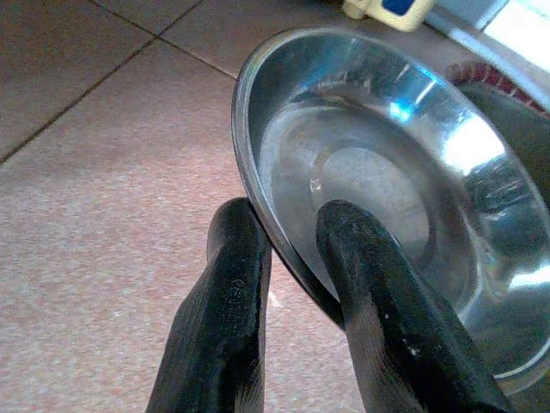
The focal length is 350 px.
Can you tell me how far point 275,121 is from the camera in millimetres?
154

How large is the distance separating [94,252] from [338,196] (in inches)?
3.89

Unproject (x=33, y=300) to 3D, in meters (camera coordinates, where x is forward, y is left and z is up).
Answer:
(0.108, 0.078, -0.029)

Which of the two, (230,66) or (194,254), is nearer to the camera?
(194,254)

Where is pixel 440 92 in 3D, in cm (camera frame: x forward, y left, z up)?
(18.4, -8.6, 6.2)

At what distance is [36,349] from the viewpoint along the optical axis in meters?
0.103

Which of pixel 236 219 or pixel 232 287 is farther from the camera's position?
pixel 236 219

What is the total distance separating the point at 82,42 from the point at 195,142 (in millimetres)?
77

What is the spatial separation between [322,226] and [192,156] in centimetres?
8.4

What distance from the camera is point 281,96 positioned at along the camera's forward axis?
0.508 ft

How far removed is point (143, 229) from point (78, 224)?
22 millimetres

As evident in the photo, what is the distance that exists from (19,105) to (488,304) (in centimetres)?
21.4

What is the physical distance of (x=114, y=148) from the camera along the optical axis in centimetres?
14.4

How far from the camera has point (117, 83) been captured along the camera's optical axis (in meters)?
0.161

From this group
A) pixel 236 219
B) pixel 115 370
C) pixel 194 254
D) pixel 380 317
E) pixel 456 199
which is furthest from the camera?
pixel 456 199

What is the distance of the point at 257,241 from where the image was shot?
0.256 feet

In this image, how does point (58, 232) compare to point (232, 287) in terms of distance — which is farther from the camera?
point (58, 232)

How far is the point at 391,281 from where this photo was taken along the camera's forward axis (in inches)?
2.53

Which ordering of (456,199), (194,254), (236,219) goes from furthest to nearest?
(456,199) → (194,254) → (236,219)

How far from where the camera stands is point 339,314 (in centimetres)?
8.5

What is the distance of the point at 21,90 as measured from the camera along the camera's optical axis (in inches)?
5.53

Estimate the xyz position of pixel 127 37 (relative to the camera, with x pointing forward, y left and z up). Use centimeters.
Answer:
(17.8, 8.0, 8.9)

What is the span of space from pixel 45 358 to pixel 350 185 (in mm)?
131
